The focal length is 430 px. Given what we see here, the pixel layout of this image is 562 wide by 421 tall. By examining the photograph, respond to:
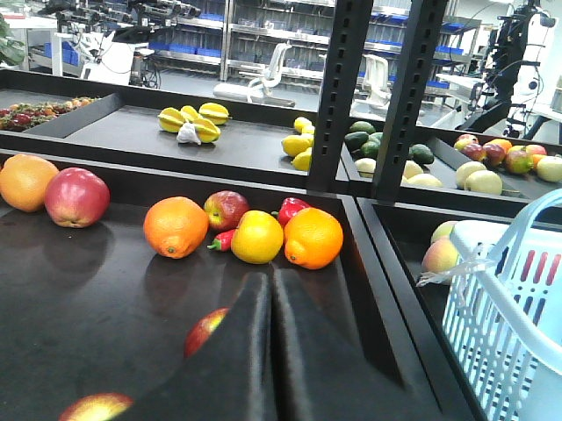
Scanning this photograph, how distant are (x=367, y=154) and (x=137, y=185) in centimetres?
71.6

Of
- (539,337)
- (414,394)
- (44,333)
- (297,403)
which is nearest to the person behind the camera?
(297,403)

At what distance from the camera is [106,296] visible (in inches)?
22.20

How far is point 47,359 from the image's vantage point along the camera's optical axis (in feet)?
1.483

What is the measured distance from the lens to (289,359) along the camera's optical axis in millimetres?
75

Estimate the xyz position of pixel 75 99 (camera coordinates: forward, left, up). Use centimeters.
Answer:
(144.0, 63.0, 30.9)

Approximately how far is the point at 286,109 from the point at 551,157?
2.815 ft

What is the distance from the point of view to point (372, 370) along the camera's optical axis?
3.00 inches

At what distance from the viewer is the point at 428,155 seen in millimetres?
1300

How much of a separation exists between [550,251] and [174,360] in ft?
1.570

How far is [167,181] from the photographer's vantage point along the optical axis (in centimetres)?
80.7

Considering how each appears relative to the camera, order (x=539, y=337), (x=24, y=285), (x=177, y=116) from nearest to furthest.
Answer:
(x=539, y=337)
(x=24, y=285)
(x=177, y=116)

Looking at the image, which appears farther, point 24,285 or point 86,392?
point 24,285

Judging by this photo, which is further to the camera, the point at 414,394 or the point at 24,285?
the point at 24,285

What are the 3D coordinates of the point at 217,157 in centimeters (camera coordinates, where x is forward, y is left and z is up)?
(115.0, 13.4, 9.5)

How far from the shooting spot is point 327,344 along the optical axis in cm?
8.0

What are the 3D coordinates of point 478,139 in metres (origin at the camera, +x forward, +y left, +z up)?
(1.563, -0.754, 0.192)

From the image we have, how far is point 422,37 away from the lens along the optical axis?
2.354 ft

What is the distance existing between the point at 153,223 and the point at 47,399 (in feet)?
0.900

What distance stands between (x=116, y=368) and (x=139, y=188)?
1.371ft

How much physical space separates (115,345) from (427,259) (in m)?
0.473

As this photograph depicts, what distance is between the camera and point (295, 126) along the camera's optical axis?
150.2 cm

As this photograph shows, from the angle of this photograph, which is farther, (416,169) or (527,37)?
(527,37)
